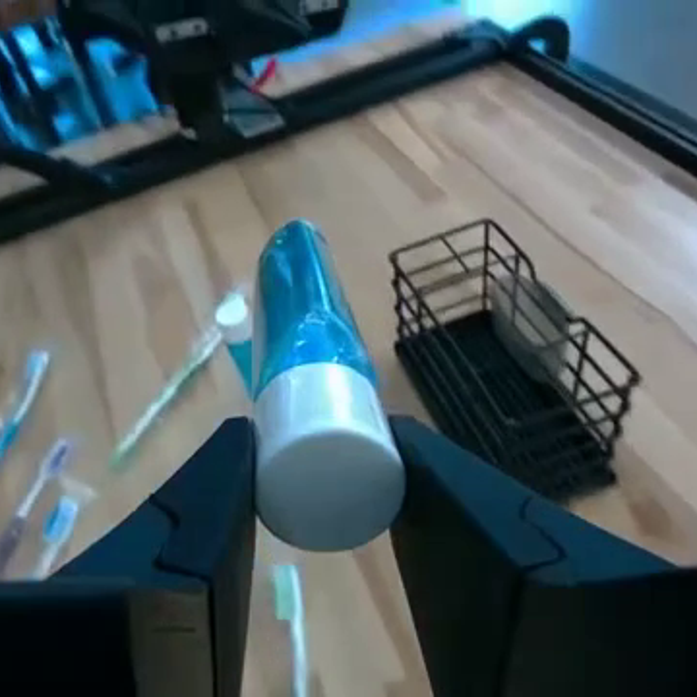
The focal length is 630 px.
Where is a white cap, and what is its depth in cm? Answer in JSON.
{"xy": [328, 455], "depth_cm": 9.0}
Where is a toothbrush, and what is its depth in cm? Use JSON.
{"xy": [35, 364], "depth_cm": 55.5}
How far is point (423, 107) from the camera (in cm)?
70.7
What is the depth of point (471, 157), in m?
0.628
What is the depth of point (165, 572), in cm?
5.9
